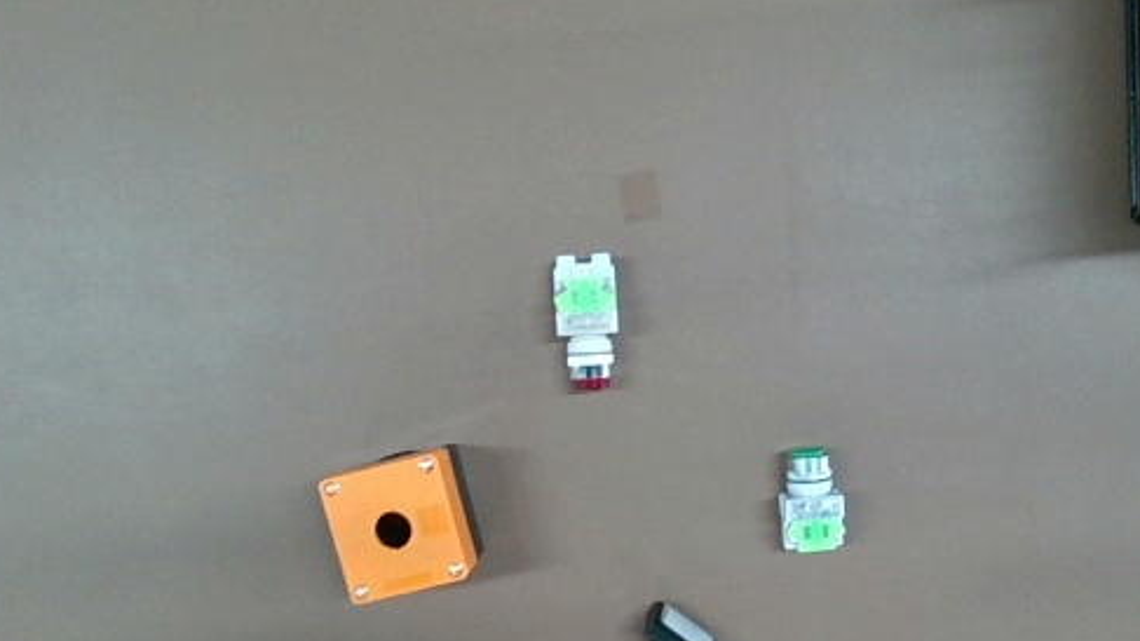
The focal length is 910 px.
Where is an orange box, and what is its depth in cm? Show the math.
Pixel: (399, 515)
Endpoints: (385, 460), (418, 590)
Size in pixels = sqrt((418 - 385)^2 + (590 - 460)^2) = 134 px
Physical size: about 7.9 cm
Depth = focal length * physical size / size in pixels = 910 * 7.9 / 134 = 53.6 cm
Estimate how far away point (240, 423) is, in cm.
58.3
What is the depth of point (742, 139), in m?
0.57
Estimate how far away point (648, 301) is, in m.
0.58
